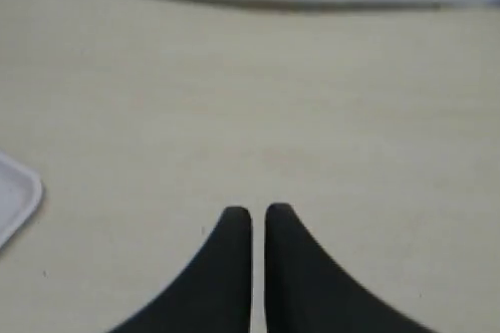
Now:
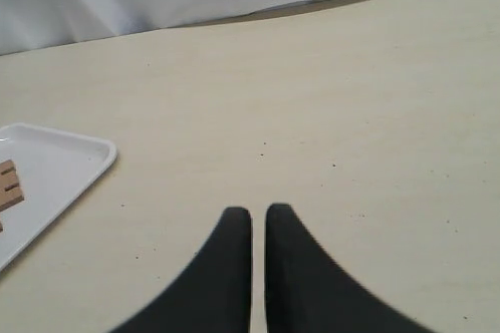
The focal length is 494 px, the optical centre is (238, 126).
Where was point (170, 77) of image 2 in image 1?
[112, 74]
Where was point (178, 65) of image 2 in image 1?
[122, 55]
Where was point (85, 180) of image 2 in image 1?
[6, 224]
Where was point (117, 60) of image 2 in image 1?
[49, 27]
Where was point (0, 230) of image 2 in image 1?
out of view
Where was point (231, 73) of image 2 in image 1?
[183, 86]
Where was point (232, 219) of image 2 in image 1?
on the gripper
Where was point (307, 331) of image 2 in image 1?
on the gripper
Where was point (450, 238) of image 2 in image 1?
out of view
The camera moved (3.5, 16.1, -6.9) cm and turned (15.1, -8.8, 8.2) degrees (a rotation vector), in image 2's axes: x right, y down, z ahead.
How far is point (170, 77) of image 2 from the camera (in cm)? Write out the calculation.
Same point in image 1: (112, 74)
Lens distortion: small
Without the rotation = (112, 74) rotated by (-15.1, 8.8, -8.2) degrees = (193, 217)
Shift in y = 217 − 77 = 140 px
Pixels from centre = 217 − 126 = 91 px
Depth = (focal length × move down − pixels from centre × move ahead) ÷ shift = (494 × 16.1 − 91 × (-6.9)) ÷ 140 = (7953.4 − (-627.9)) ÷ 140 = 8581.3 ÷ 140 = 61.3 cm
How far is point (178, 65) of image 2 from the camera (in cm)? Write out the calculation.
Same point in image 1: (122, 55)
Lens distortion: small
Without the rotation = (122, 55) rotated by (-15.1, 8.8, -8.2) degrees = (201, 197)
Shift in y = 197 − 65 = 132 px
Pixels from centre = 197 − 126 = 71 px
Depth = (focal length × move down − pixels from centre × move ahead) ÷ shift = (494 × 16.1 − 71 × (-6.9)) ÷ 132 = (7953.4 − (-489.9)) ÷ 132 = 8443.3 ÷ 132 = 64.0 cm
